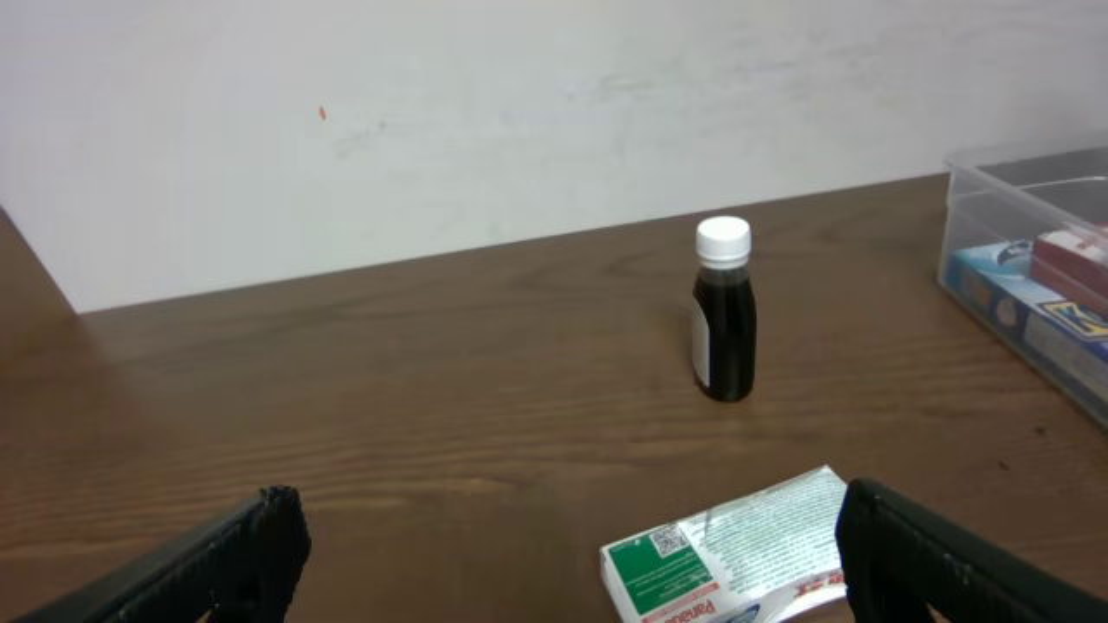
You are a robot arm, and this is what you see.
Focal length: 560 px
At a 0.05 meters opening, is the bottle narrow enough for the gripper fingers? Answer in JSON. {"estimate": true}
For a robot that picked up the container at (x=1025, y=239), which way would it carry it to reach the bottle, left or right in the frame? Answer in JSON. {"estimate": "left"}
